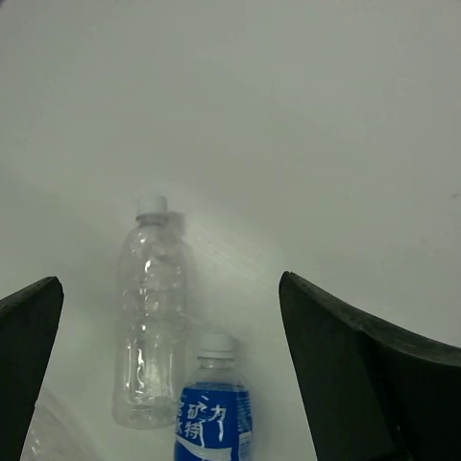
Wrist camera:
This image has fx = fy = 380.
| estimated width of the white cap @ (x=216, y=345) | 2.9 cm. |
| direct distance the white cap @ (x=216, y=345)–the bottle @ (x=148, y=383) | 9.4 cm. |
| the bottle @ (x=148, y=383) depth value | 37.3 cm. |
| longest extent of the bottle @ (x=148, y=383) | 22.8 cm. |
